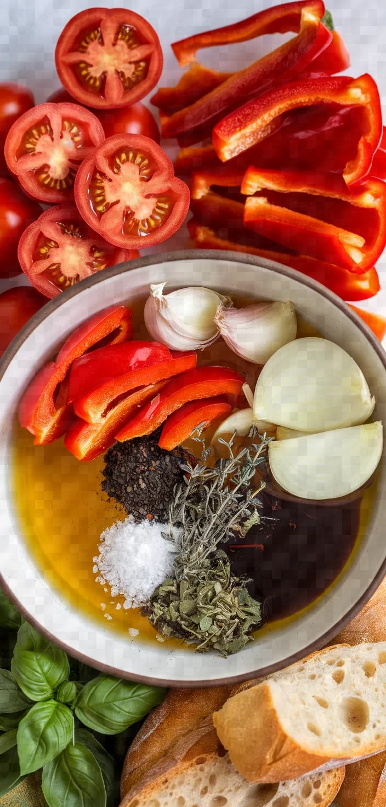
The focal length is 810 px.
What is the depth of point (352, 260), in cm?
30.7
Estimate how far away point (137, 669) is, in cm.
29.8
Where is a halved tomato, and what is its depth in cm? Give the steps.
Pixel: (64, 251)
Edges: (18, 252), (136, 252)
Size in pixels = 136 - 18 = 118 px
Real size ≈ 4.6 cm
Depth = focal length * real size / size in pixels = 810 * 4.6 / 118 = 31.6 cm
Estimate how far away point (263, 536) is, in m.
0.319
